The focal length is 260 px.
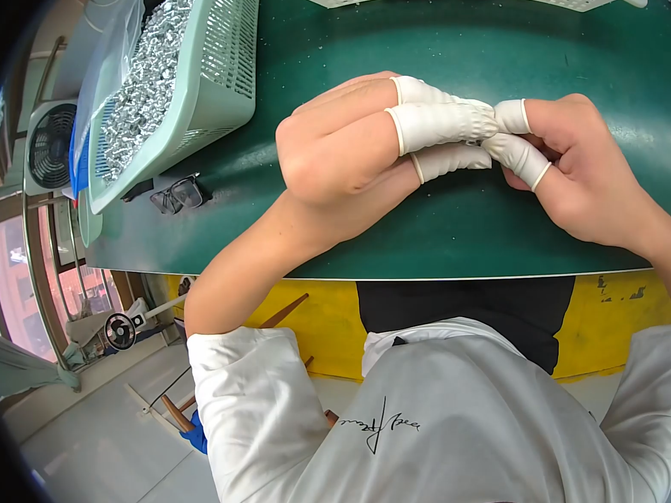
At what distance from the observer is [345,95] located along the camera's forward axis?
0.096m

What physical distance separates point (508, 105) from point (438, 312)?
40.1 cm

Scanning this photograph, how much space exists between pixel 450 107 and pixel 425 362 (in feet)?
1.024

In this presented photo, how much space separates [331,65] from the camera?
0.192 m

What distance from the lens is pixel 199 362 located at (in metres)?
0.257

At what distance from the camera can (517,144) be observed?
0.361 feet

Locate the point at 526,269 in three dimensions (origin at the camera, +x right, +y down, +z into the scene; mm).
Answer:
(154, 15, 173)

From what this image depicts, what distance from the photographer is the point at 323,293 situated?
4.175 feet

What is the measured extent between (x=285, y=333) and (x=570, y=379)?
1.451 m

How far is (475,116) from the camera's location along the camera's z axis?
0.288ft

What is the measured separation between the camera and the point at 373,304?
0.502 metres

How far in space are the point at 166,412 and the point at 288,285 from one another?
1.029 metres

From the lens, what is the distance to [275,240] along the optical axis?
184 mm

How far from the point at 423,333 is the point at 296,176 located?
0.419 m

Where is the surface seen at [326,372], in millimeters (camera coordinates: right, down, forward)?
(-75, 761, 1540)

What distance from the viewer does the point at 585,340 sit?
769 millimetres

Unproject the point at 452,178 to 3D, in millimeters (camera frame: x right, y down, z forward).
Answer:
(87, -55, 178)
